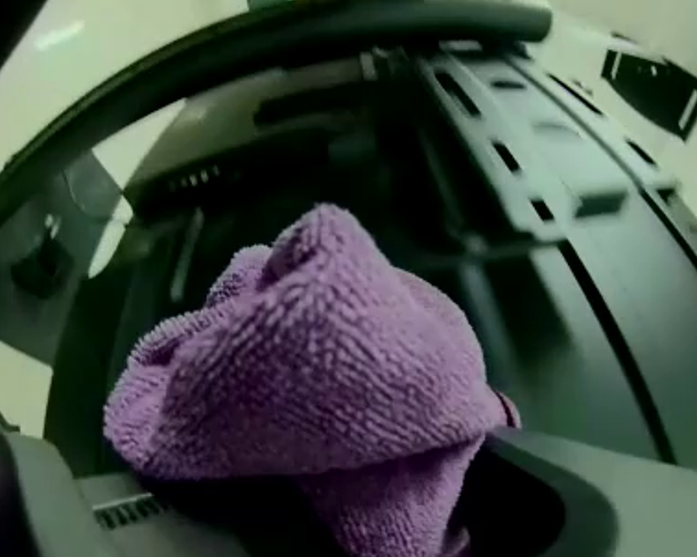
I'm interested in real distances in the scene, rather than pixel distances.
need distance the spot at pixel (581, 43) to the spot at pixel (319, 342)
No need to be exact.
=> Around 2512 mm.
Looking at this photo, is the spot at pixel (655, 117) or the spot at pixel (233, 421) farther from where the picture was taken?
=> The spot at pixel (655, 117).
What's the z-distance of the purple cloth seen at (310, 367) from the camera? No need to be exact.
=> Around 57 mm.
